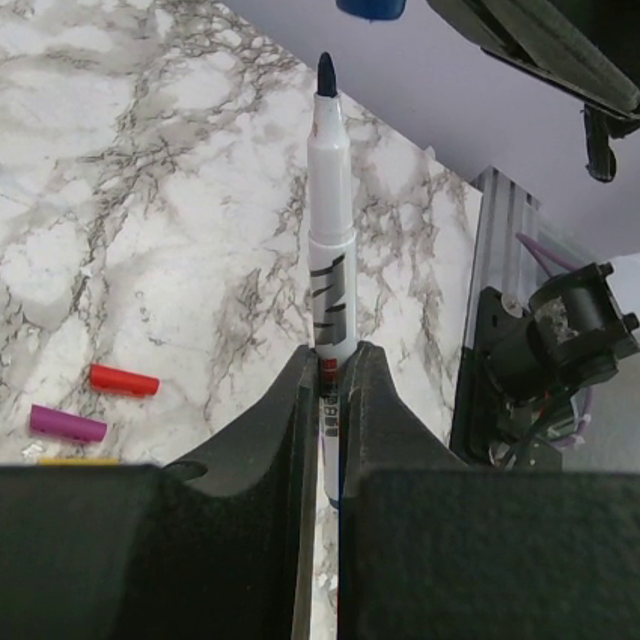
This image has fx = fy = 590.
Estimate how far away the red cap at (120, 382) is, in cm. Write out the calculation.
Physical span ≈ 4.0 cm
Edge pixels: (89, 375), (156, 391)
Span in pixels = √((156 − 89)² + (391 − 375)²) = 69 px
Distance from the camera = focal length × physical span ÷ span in pixels = 590 × 4.0 ÷ 69 = 34.2 cm
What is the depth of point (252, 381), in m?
0.419
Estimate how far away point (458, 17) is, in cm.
13.6
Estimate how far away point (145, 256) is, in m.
0.421
